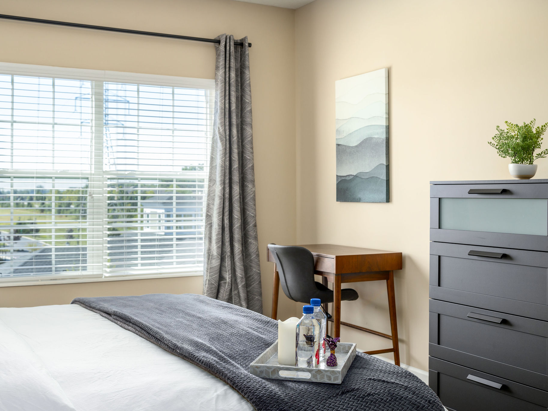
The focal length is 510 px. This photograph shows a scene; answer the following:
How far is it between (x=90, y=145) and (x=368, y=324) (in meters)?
2.50

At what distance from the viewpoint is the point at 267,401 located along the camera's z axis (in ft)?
4.53

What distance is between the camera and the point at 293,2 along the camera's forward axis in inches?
175

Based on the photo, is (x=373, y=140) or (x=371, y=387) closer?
(x=371, y=387)

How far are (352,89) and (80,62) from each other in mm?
2063

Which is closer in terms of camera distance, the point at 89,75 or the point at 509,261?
the point at 509,261

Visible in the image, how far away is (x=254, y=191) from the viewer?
14.2 ft

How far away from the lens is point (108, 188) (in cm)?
396

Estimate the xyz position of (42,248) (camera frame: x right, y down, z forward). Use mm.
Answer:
(-1705, 319, 3744)

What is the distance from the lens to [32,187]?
12.2 ft

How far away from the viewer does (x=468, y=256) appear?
2.59 metres

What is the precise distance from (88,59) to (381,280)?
8.91ft

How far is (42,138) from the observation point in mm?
3750

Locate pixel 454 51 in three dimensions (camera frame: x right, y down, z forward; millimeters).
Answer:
(1100, -939, 3162)

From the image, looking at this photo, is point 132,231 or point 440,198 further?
point 132,231

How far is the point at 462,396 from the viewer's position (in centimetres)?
260

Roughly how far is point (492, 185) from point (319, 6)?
2.54 meters

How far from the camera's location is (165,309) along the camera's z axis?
7.94ft

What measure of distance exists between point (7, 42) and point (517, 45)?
10.9 ft

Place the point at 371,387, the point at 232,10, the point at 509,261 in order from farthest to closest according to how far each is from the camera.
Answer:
the point at 232,10 → the point at 509,261 → the point at 371,387

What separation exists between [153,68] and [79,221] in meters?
1.34

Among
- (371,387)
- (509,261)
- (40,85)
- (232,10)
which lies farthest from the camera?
(232,10)

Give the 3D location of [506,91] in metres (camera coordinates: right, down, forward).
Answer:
(1.28, -0.63, 2.86)
